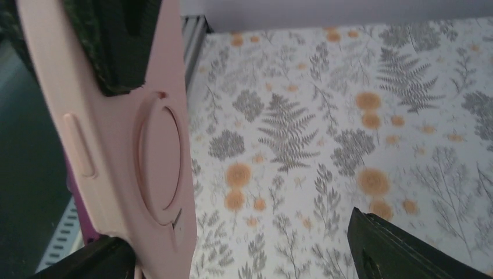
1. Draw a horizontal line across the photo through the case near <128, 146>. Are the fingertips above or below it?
below
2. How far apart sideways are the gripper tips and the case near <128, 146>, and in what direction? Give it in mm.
38mm left
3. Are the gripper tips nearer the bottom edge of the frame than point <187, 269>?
no
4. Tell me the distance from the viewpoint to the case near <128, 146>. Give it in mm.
76mm
